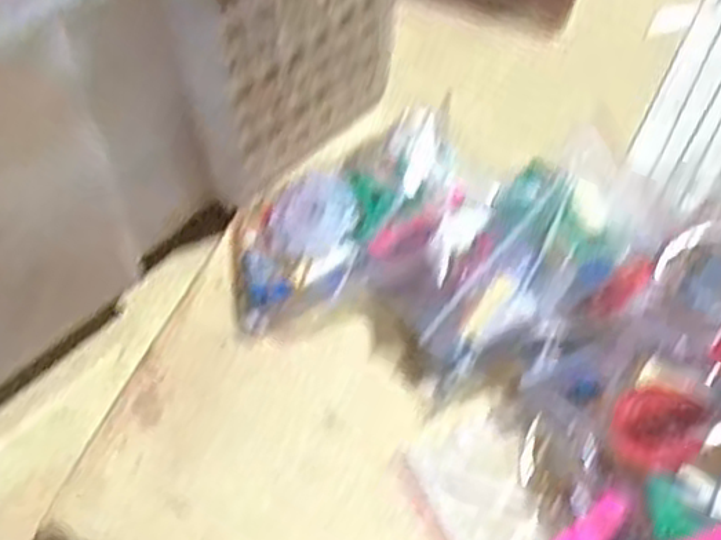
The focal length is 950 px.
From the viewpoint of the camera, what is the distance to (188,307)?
0.41m

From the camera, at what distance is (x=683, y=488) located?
32.0 cm

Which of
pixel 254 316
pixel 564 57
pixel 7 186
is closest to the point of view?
pixel 7 186

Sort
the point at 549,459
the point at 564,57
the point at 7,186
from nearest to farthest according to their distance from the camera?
the point at 7,186 → the point at 549,459 → the point at 564,57

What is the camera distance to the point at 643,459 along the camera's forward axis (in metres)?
0.33

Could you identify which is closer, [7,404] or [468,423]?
[468,423]

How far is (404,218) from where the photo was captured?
0.40 m

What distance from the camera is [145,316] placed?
0.42 metres

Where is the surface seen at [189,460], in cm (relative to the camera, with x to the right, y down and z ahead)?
(-6.9, 7.7, 37.9)

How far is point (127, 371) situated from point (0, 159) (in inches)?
5.14

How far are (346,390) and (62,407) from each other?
0.12m

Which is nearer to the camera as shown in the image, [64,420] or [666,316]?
[666,316]

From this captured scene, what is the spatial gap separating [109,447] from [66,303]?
6.1 centimetres

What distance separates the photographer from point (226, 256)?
0.43 metres

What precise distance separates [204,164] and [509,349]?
14.6 centimetres

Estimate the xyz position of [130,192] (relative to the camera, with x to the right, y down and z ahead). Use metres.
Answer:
(-0.089, -0.030, 0.369)

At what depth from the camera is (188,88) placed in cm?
35.6

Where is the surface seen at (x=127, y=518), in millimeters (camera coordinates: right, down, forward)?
(-91, 97, 367)

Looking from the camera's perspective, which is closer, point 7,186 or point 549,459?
point 7,186

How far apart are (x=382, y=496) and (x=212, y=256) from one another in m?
0.14

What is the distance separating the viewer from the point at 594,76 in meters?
0.48

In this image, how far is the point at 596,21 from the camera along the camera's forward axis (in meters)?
0.49

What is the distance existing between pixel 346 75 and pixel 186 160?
0.09 metres
